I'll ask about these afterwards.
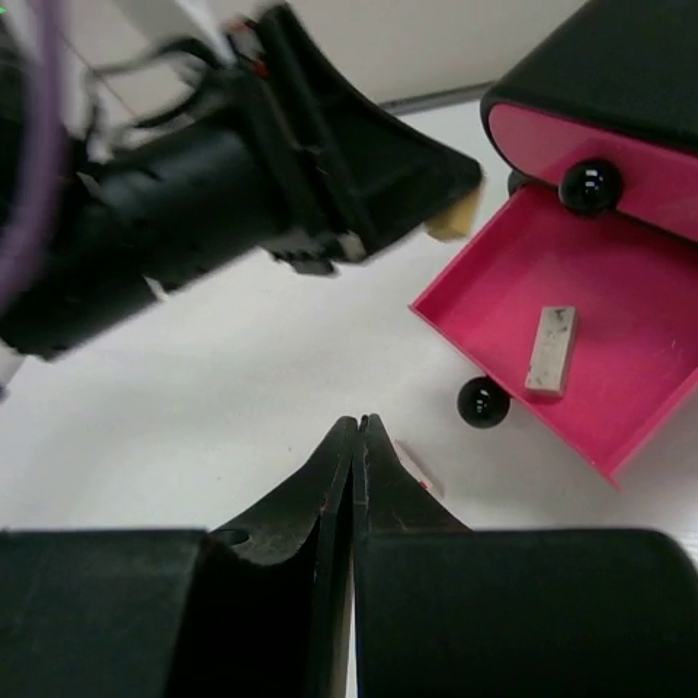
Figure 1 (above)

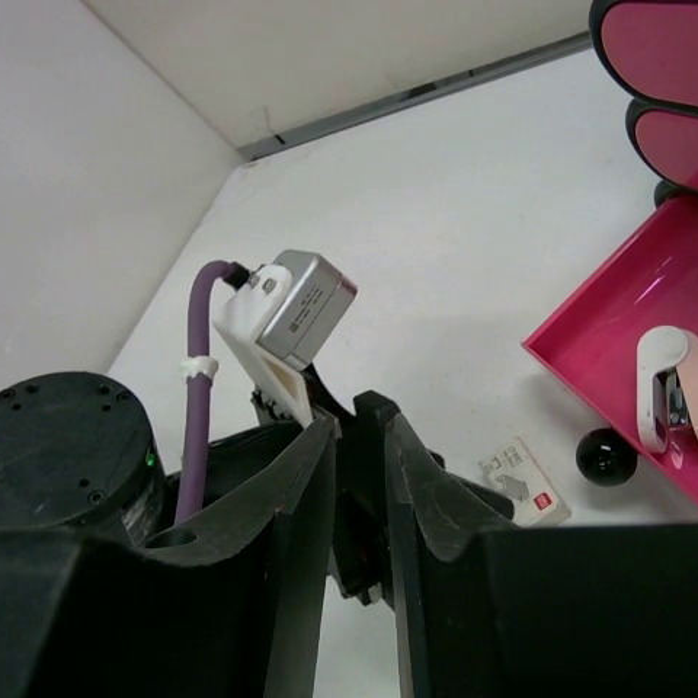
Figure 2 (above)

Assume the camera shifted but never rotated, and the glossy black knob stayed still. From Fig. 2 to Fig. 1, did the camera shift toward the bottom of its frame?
yes

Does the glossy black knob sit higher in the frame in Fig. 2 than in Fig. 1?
no

